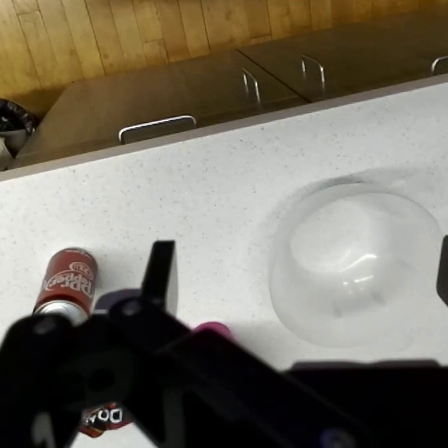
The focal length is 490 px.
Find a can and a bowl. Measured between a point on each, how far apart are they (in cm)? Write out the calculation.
Can: at (71, 277), depth ≈ 52.6 cm
Bowl: at (288, 301), depth ≈ 60.5 cm
Gap across the image ≈ 24.7 cm
Depth gap = 60.5 - 52.6 = 7.9 cm
Straight-line distance = √(gap across the image² + depth gap²) = √(24.7² + 7.9²) = 25.9 cm
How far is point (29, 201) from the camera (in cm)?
53.2
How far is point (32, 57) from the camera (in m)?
1.244
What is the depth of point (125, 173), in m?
0.535
